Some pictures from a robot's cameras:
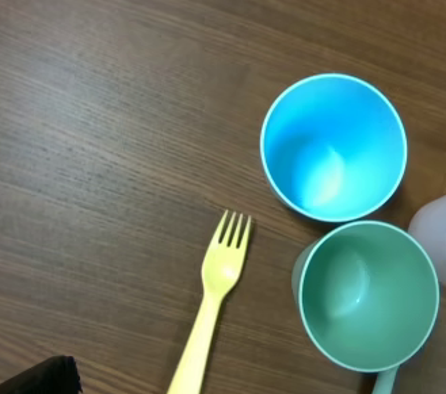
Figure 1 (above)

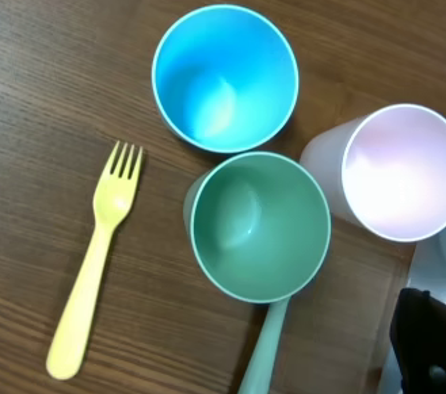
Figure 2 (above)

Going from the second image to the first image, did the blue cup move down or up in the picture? down
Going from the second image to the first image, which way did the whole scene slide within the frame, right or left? right
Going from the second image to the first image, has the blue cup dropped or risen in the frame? dropped
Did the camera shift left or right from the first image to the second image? right
